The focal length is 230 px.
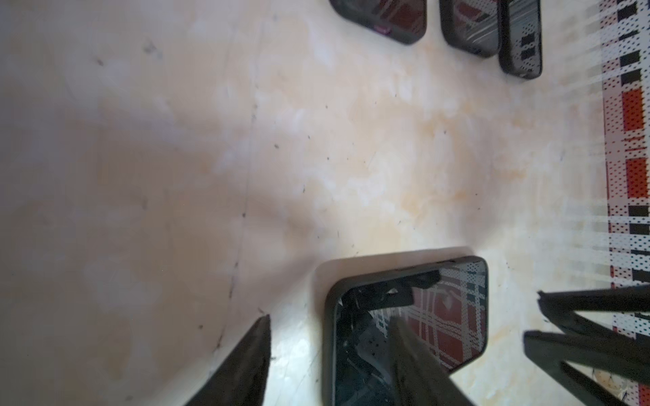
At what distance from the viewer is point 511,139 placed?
230mm

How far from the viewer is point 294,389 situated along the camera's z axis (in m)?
0.11

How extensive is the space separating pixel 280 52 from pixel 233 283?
0.11 m

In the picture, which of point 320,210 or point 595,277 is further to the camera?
point 595,277

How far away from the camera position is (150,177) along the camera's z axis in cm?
8.8

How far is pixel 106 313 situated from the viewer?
0.08 metres

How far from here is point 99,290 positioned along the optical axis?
8.1 centimetres

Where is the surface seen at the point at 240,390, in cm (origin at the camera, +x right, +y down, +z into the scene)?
(-2.8, 5.5, 7.1)

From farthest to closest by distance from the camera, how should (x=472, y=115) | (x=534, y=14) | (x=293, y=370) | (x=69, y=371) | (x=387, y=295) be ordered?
(x=534, y=14) → (x=472, y=115) → (x=387, y=295) → (x=293, y=370) → (x=69, y=371)

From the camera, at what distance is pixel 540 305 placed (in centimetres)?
14.9

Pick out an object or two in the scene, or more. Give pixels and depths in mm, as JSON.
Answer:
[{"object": "phone case", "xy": [328, 337], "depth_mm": 119}]

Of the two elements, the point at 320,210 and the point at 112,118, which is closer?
the point at 112,118

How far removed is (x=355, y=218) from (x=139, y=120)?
0.11 metres

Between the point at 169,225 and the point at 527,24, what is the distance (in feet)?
1.14

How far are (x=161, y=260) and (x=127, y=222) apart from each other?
0.02m

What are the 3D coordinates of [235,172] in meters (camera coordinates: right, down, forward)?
(-0.043, -0.012, 0.103)

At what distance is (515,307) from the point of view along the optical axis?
8.95 inches

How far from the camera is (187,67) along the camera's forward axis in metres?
0.10
